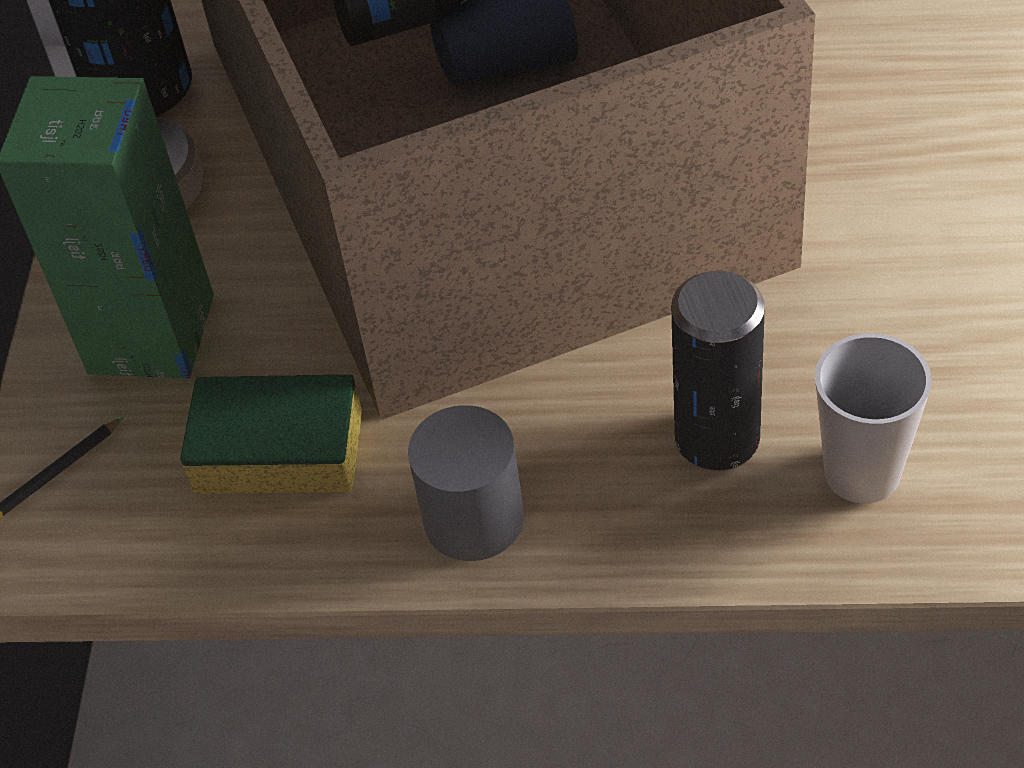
I need to know if point 476,61 is closer than 0.63 metres to the camera. Format: JSON
Answer:
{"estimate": false}
Using depth, how far is the box at 108,224 from point 599,14 in metres? Format: JSON
Answer:
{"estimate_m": 0.468}
What's the depth to the cup at 869,392 in metres? Format: JSON
Answer:
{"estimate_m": 1.103}
Distance, the sponge at 272,434 to point 170,282 in metres? Format: JSON
Answer:
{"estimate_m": 0.123}
